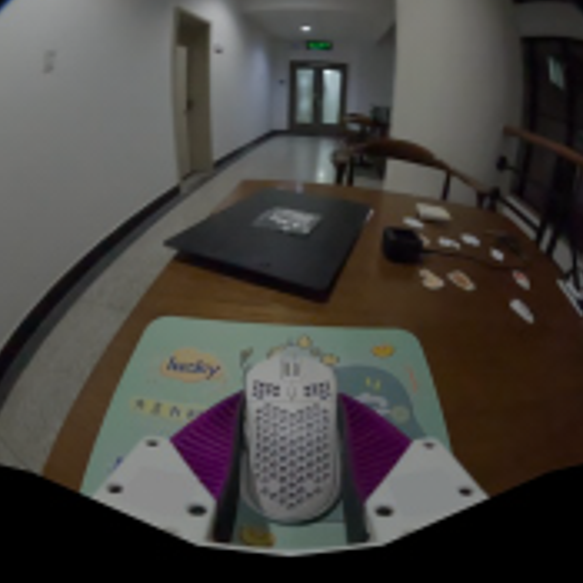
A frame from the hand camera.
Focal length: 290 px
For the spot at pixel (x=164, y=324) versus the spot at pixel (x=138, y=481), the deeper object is the spot at pixel (x=164, y=324).
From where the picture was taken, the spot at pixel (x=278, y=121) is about 6098 mm away.
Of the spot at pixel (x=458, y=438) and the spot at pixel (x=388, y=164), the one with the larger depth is the spot at pixel (x=388, y=164).
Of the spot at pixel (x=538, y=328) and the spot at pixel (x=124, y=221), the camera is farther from the spot at pixel (x=124, y=221).
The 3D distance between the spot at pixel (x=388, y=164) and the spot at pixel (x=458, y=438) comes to 1843 mm.
